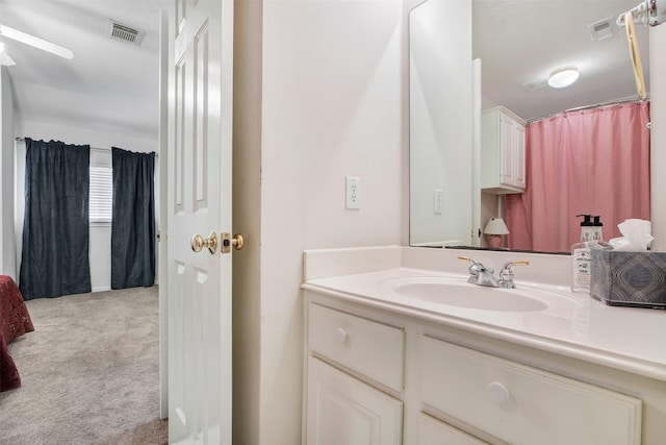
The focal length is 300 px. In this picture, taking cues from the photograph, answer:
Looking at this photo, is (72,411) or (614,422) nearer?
(614,422)

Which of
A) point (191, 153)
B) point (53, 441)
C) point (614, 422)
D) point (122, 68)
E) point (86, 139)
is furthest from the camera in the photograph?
point (86, 139)

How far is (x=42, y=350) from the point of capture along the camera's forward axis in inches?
93.7

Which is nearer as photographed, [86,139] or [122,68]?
[122,68]

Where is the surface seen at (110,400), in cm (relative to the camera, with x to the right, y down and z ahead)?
(-125, 100, 171)

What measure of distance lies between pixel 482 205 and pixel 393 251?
0.41m

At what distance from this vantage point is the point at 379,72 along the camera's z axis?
1.31m

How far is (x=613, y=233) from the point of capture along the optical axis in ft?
3.08

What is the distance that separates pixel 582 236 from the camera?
0.96 m

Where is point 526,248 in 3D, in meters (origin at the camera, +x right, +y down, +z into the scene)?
(0.69, 0.09, 1.09)

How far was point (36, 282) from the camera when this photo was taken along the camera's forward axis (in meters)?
3.96

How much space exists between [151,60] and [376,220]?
286cm

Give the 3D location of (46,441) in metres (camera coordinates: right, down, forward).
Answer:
(-1.31, 1.00, 1.40)

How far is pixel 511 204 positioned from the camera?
3.81 feet

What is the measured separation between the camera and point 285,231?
97 centimetres

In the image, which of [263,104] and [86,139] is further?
[86,139]

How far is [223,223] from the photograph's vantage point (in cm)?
82

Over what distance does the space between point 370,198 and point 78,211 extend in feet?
15.8

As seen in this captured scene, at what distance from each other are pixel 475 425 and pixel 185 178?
3.69 ft

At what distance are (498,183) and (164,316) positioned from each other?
5.49ft

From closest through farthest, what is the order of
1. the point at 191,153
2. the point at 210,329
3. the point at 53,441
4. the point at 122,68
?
the point at 210,329 → the point at 191,153 → the point at 53,441 → the point at 122,68

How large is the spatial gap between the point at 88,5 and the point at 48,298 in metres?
3.73

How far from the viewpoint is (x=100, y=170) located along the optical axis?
15.0 ft
